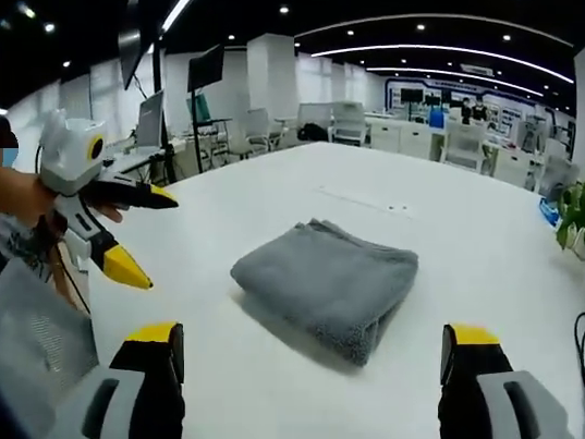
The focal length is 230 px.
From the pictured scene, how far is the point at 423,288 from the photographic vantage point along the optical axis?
269mm

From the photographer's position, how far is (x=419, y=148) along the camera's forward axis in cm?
226.5

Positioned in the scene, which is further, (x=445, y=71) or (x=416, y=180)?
(x=445, y=71)

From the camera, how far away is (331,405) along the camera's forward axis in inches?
6.07

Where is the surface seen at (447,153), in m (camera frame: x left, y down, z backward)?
(-1.661, -0.740, -2.011)

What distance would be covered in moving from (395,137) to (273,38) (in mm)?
3254

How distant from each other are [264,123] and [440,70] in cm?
511.2

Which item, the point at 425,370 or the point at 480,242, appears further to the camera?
the point at 480,242

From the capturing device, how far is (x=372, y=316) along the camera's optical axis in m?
0.197

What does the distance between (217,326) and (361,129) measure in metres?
2.945

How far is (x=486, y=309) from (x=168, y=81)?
17.163 ft

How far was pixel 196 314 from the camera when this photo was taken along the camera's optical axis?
0.862ft

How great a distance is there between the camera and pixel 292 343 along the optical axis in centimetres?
22.2

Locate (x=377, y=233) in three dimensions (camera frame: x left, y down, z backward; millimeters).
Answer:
(-154, 25, -399)

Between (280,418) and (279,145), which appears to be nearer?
(280,418)

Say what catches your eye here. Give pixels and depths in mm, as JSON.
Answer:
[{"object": "towel", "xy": [327, 281], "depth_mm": 252}]

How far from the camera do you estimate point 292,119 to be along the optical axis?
3.579 m

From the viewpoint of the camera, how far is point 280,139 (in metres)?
3.558
